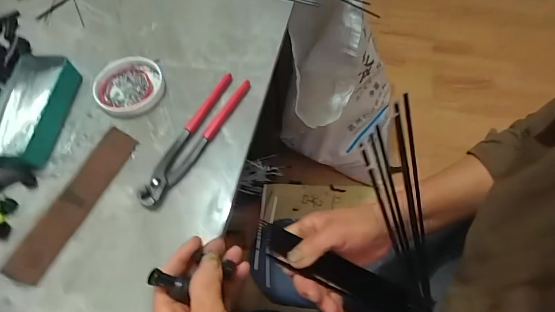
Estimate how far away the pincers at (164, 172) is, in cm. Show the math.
Endpoints: (245, 80), (148, 209)
Real span ≈ 19.4 cm
Apparent span = √((245 - 148)² + (209 - 80)²) = 161 px
Focal length ≈ 330 px
Distance from the camera = focal length · real span / apparent span = 330 · 19.4 / 161 = 39.8 cm
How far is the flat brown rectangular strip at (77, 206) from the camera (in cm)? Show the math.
Endpoints: (126, 133), (16, 281)
Real span ≈ 19.9 cm
Apparent span = √((126 - 16)² + (281 - 133)²) = 184 px
Distance from the camera = focal length · real span / apparent span = 330 · 19.9 / 184 = 35.7 cm
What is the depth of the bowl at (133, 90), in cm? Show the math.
Endpoints: (92, 88), (165, 88)
Real span ≈ 9.7 cm
Apparent span = 165 - 92 = 73 px
Distance from the camera = focal length · real span / apparent span = 330 · 9.7 / 73 = 43.8 cm
